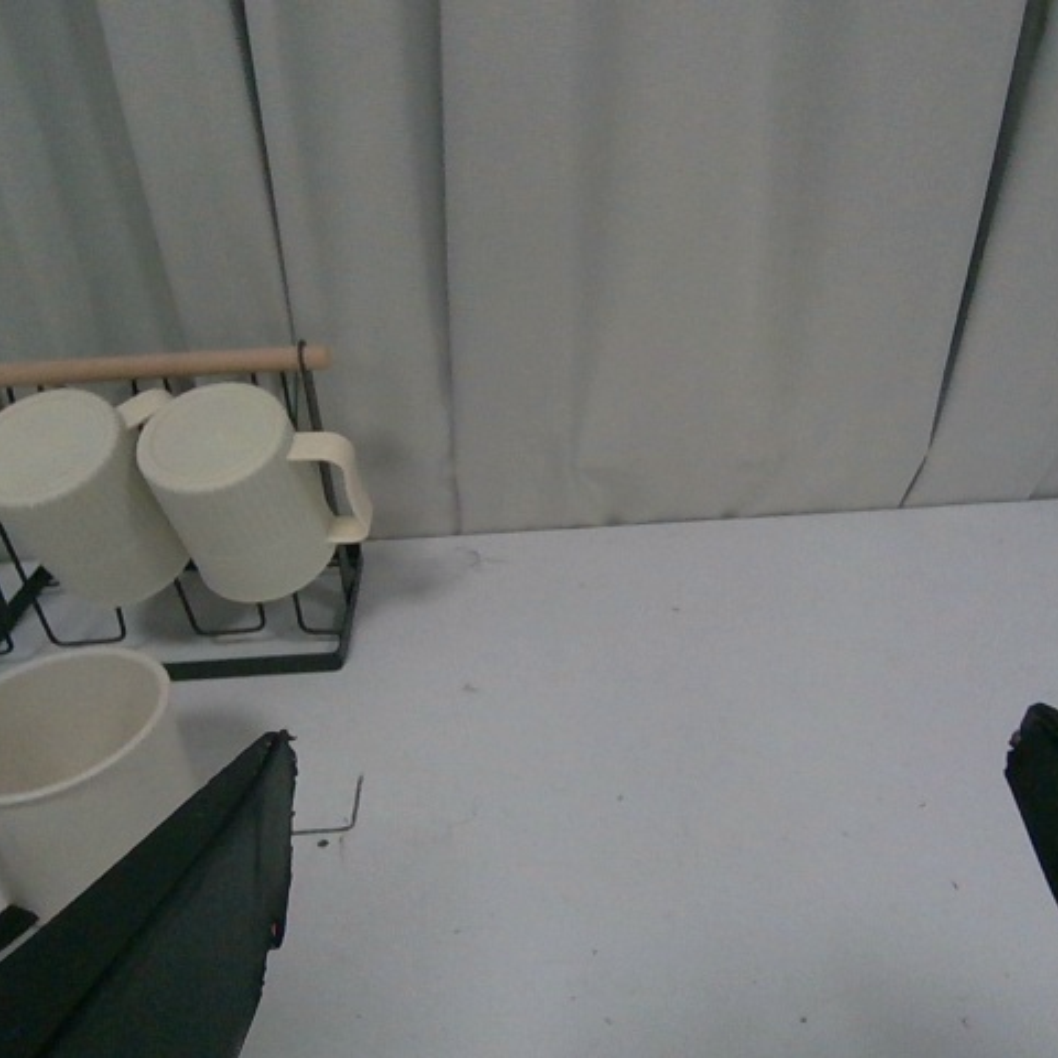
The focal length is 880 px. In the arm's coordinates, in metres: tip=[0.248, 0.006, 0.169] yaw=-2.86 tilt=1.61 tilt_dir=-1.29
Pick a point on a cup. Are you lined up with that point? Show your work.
Cup: pixel (228, 468)
Where the gripper would land, going straight down: below the image
Offset right in the image ≈ -0.164 m
Offset up in the image ≈ 0.314 m
Image right, in the arm's axes = (cos(yaw), sin(yaw)) = (cos(-2.86), sin(-2.86)) = (-0.961, -0.278)
Image up, in the arm's axes = (-sin(yaw), cos(yaw)) = (0.278, -0.961)
Move = offset right * image right + offset up * image up = -0.164 * (-0.961, -0.278) + 0.314 * (0.278, -0.961) = (0.245, -0.256) m
New position = tip + move = (0.248, 0.006) + (0.245, -0.256) = (0.493, -0.250) m
Length of the move = sqrt(0.245^2 + (-0.256)^2) = 0.354 m
Lined up (within 0.02 m)? 0.354 >= 0.02, so no
